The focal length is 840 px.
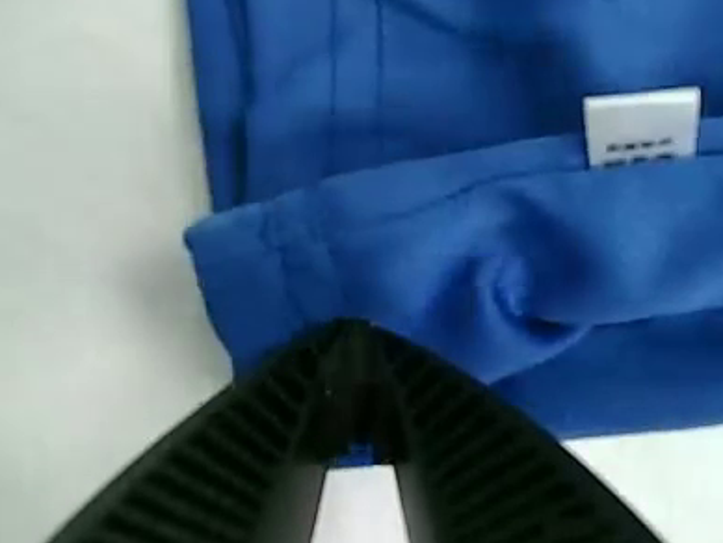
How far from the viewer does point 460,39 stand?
5.09 inches

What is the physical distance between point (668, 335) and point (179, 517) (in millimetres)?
76

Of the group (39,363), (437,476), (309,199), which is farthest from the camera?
(39,363)

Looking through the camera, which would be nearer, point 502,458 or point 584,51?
point 502,458

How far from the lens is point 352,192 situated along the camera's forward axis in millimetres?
122

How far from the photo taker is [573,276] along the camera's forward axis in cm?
12.0

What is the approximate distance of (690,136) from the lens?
4.58 inches

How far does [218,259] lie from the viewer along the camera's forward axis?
0.129m

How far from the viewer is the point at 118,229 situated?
144mm

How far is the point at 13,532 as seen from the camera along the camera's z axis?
15.9cm

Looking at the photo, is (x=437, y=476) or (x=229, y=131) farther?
(x=229, y=131)

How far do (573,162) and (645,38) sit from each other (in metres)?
0.023

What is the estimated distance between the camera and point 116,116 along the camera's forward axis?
0.460 ft

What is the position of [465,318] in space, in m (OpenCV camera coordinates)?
(0.015, 0.007, 0.124)

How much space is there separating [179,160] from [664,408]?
0.086 m

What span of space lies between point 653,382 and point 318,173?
0.198 feet

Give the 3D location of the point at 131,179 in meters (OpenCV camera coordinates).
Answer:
(-0.038, -0.015, 0.142)

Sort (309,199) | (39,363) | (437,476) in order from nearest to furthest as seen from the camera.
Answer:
(437,476)
(309,199)
(39,363)

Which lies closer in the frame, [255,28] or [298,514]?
[298,514]

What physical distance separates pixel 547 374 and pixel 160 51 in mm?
80

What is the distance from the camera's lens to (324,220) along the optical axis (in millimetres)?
123

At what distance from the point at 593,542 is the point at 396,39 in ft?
0.263

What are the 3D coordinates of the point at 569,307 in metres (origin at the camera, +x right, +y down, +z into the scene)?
(0.030, 0.005, 0.121)
